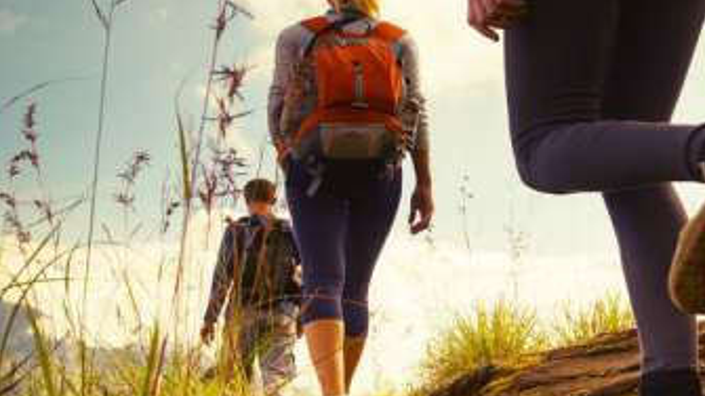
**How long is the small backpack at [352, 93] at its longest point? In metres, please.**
0.37

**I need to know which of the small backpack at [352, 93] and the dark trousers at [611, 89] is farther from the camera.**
small backpack

